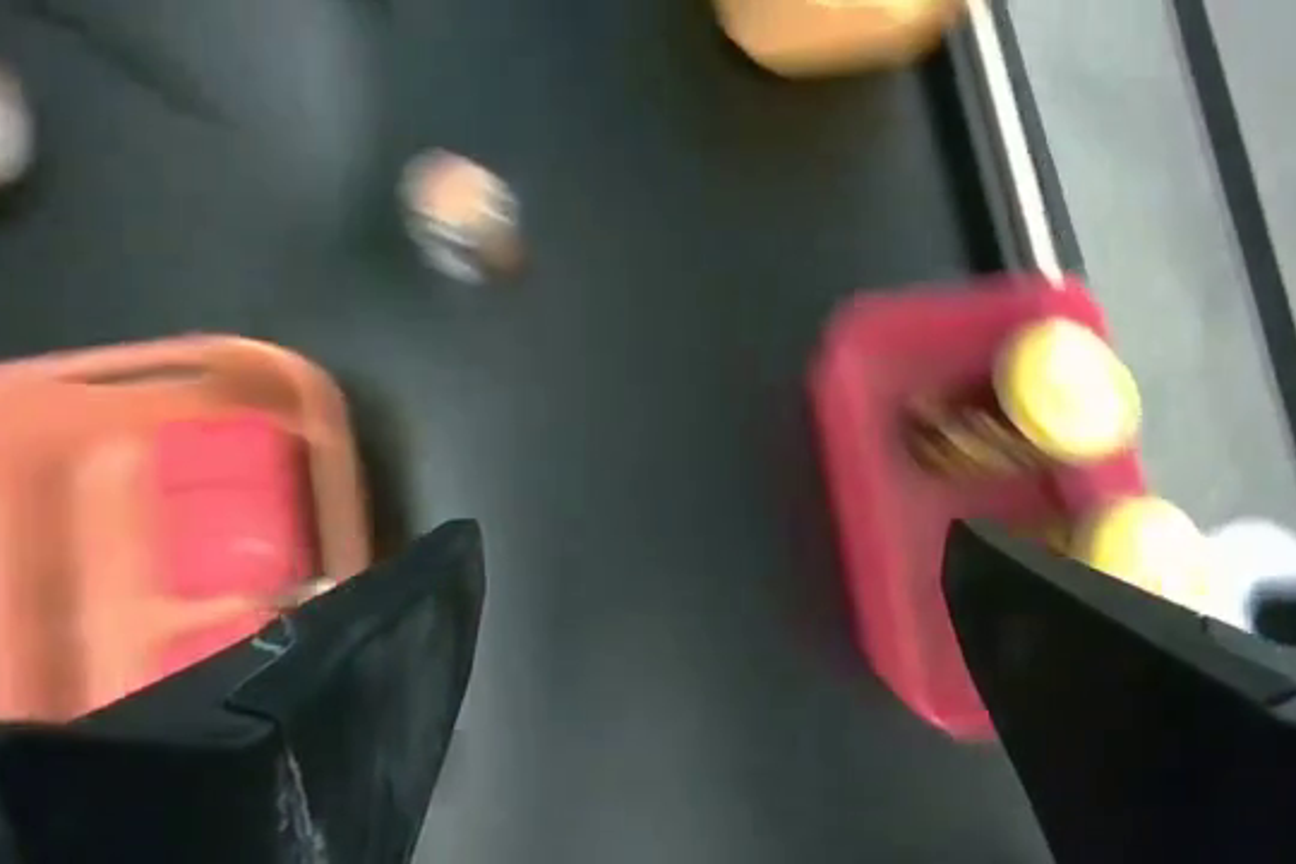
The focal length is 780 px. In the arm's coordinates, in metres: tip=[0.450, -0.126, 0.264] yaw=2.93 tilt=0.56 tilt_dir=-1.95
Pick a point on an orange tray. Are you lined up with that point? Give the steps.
Orange tray: pixel (30, 435)
Going straight down, the gripper lands at: (623, 578)
Offset right in the image ≈ -0.241 m
Offset up in the image ≈ 0.056 m
Image right, in the arm's axes = (cos(yaw), sin(yaw)) = (cos(2.93), sin(2.93)) = (-0.978, 0.210)
Image up, in the arm's axes = (-sin(yaw), cos(yaw)) = (-0.210, -0.978)
Move = offset right × image right + offset up × image up = -0.241 × (-0.978, 0.210) + 0.056 × (-0.210, -0.978) = (0.224, -0.105) m
Goal = tip + move = (0.450, -0.126) + (0.224, -0.105) = (0.674, -0.231) m
Length of the move = √(0.224² + (-0.105)²) = 0.247 m
Lined up (within 0.02 m)? 0.247 ≥ 0.02, so no
